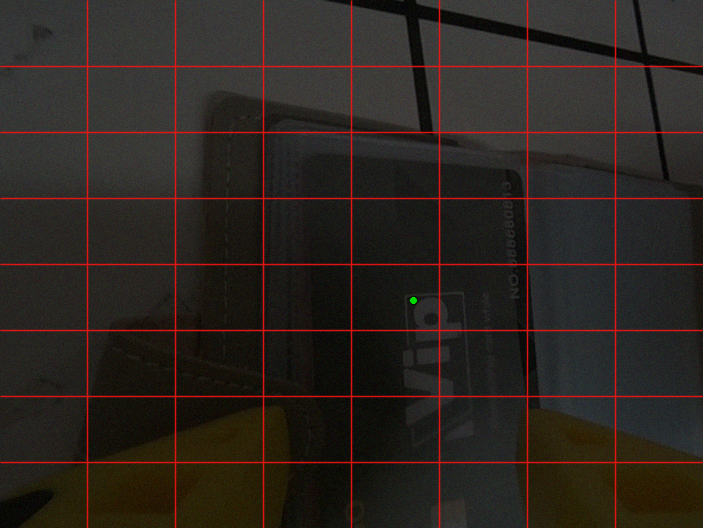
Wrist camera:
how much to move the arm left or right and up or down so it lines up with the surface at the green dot right by 2 mm, then up by 10 mm
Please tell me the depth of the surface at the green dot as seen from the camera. around 112 mm
